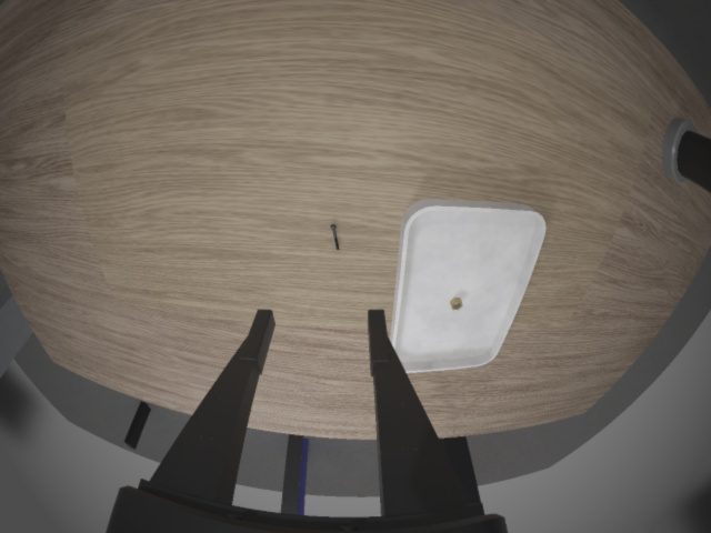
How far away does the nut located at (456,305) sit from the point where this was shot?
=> about 311 millimeters
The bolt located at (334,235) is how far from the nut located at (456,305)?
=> about 158 millimeters
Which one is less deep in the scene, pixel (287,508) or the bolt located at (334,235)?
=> the bolt located at (334,235)
